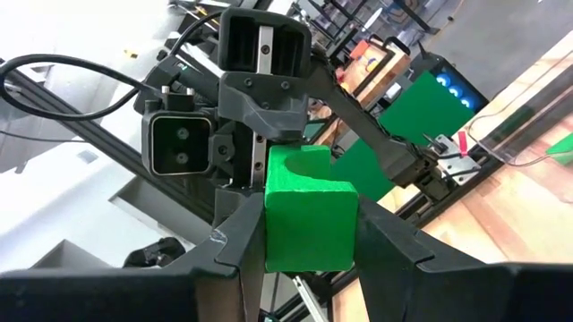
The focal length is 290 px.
The picture puts the green block near column 311, row 202 at a depth of 0.092 m.
The real width of the green block near column 311, row 202 is roughly 0.029 m.
